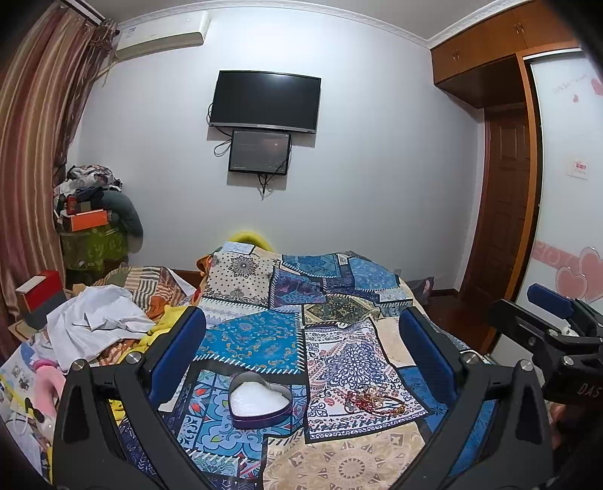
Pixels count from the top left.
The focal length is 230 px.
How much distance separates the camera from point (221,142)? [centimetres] roughly 144.2 centimetres
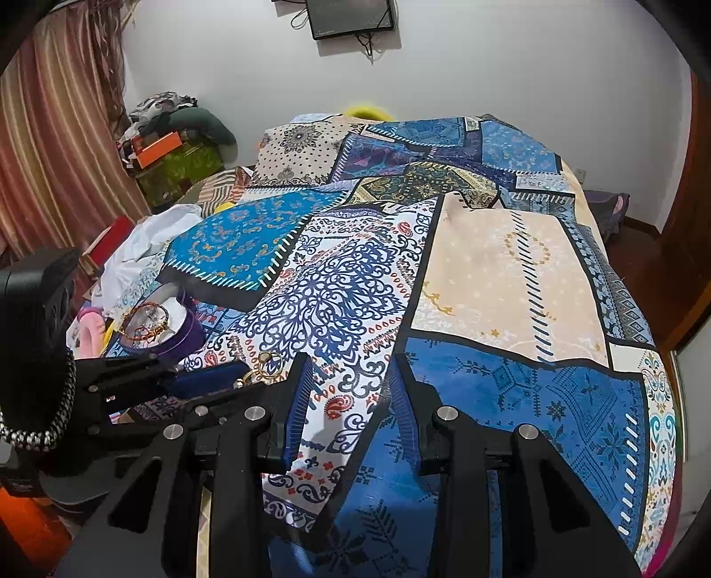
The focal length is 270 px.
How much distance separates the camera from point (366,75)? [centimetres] roughly 105.6 centimetres
